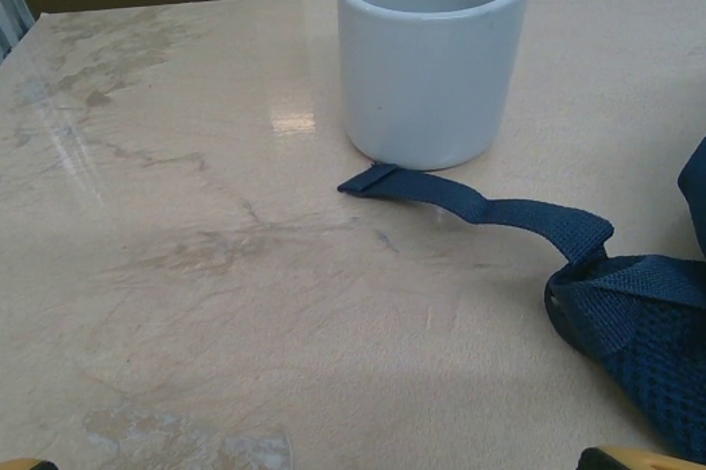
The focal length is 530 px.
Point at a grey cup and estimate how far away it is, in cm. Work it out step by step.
Pixel: (430, 58)
Opposite edges: (340, 67), (512, 67)
Apparent size = 512 - 340 = 172 px
Physical size ~ 7.3 cm
Depth = focal length * physical size / apparent size = 530 * 7.3 / 172 = 22.5 cm
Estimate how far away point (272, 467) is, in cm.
16.7
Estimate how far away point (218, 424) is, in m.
0.18
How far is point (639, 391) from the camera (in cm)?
15.4
